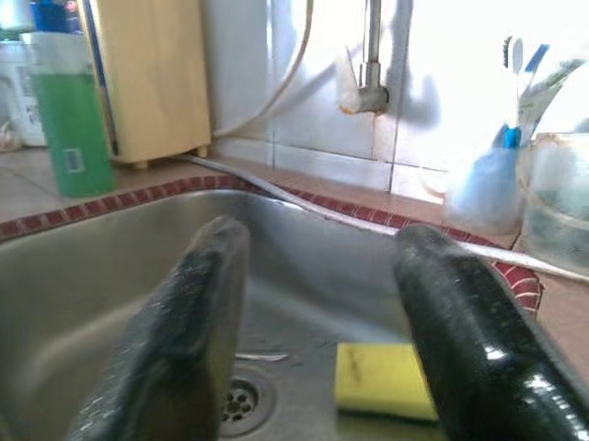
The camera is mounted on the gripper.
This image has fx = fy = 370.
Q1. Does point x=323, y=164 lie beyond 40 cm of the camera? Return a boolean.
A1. true

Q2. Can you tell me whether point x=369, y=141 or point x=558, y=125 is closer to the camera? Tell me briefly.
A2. Between point x=369, y=141 and point x=558, y=125, the one that comes first in depth is point x=558, y=125.

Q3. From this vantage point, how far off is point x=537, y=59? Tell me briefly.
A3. The distance from the camera to point x=537, y=59 is 26.4 cm.

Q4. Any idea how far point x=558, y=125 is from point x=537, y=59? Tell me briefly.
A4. Taking depth into account, point x=558, y=125 and point x=537, y=59 are 9.5 cm apart.

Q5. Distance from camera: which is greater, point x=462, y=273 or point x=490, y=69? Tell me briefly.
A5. For point x=462, y=273 versus point x=490, y=69, the deeper object is point x=490, y=69.

